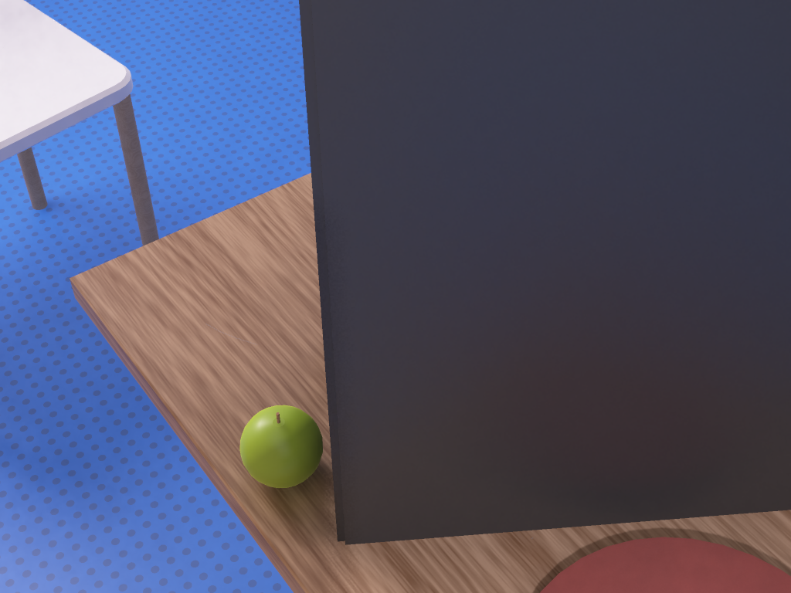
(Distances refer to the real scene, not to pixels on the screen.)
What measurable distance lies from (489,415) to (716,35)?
303 millimetres

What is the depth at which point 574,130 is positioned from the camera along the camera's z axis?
0.608m

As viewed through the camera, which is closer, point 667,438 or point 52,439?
point 667,438

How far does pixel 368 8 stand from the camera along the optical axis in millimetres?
546

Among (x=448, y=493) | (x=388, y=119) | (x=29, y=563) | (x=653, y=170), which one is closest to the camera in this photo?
(x=388, y=119)

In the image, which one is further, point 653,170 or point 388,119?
point 653,170

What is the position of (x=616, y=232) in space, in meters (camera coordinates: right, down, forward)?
(0.128, -0.037, 0.662)

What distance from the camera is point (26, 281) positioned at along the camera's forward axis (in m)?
2.005

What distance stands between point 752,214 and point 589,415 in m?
0.189

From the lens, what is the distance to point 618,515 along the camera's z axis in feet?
2.842

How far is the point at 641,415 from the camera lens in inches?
30.84

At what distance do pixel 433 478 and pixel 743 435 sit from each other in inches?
8.69

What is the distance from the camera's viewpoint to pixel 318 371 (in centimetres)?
98.6

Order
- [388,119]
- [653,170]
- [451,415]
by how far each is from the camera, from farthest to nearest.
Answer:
[451,415] > [653,170] > [388,119]

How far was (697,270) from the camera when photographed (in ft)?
2.264

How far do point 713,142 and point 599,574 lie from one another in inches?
13.78

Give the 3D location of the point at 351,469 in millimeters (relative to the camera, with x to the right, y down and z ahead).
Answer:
(-30, 120, 797)

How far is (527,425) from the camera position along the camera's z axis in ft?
2.559

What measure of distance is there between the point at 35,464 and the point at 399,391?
113.5cm

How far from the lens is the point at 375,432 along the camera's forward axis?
77.1 centimetres

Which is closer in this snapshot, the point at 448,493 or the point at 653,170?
the point at 653,170

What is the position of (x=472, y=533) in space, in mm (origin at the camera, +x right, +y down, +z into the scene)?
(58, 179, 866)

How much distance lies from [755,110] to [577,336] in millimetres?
184
